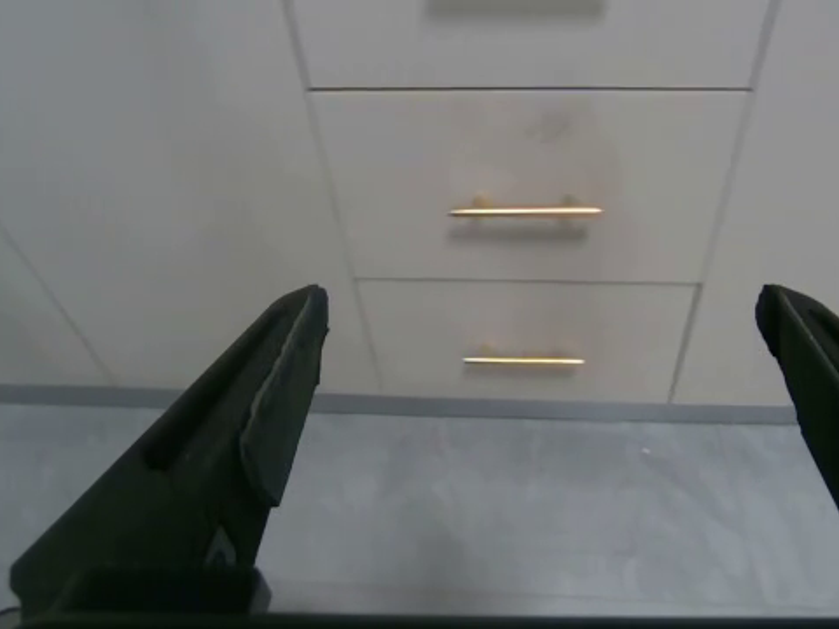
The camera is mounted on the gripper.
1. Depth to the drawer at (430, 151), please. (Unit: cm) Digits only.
58.2
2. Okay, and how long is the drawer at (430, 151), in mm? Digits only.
411
